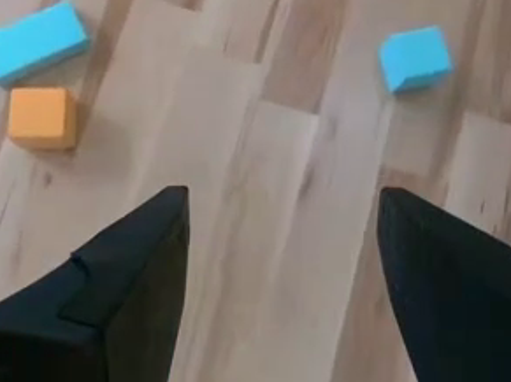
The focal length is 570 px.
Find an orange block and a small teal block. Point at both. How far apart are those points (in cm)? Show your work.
Orange block: at (44, 106), depth: about 31.9 cm
Small teal block: at (44, 39), depth: about 34.4 cm
Gap across the image: about 4.2 cm
Depth gap = 34.4 - 31.9 = 2.5 cm
Distance = sqrt(gap across the image^2 + depth gap^2) = sqrt(4.2^2 + 2.5^2) = 4.9 cm
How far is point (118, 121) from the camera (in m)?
0.35
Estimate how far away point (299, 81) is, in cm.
36.1
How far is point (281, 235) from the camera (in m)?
0.34
